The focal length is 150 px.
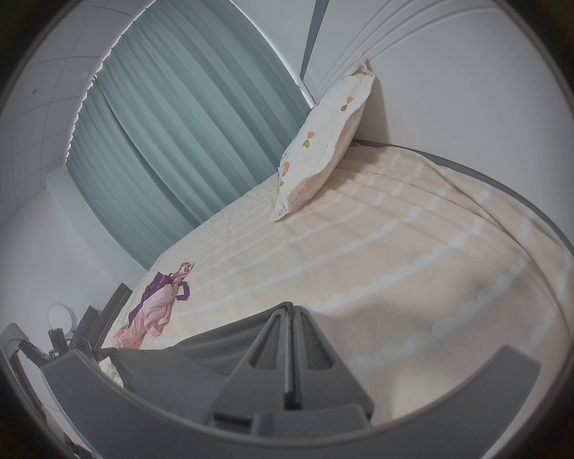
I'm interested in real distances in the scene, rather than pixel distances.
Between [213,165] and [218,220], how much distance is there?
2.175 feet

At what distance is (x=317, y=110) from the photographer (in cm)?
34.6

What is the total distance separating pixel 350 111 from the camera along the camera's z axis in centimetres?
27.6

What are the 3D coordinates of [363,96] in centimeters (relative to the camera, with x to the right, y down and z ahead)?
(17.0, -29.1, 25.2)

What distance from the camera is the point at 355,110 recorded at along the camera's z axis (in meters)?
0.272

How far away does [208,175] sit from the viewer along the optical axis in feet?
4.208

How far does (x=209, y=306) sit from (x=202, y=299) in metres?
0.052

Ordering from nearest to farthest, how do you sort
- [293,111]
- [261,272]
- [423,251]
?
1. [423,251]
2. [261,272]
3. [293,111]

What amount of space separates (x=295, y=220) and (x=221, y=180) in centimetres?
120.5

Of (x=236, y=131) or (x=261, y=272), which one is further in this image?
(x=236, y=131)

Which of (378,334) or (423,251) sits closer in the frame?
(378,334)

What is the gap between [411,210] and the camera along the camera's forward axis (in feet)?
0.655

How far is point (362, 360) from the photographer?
0.357ft

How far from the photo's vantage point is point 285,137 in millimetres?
1164

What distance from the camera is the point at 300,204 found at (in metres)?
0.384

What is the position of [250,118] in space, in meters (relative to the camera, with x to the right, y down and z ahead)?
(-0.291, -0.890, 1.065)

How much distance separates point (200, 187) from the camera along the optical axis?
1333 millimetres

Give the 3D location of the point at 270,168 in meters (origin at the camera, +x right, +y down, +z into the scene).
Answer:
(-0.134, -0.524, 1.277)

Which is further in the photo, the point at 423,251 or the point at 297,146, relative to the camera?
the point at 297,146

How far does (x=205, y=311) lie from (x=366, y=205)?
0.395 metres

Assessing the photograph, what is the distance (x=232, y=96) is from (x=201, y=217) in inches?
45.53

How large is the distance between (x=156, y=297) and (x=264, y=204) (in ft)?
1.617

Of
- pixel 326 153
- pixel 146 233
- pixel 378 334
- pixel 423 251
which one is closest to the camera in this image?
pixel 378 334
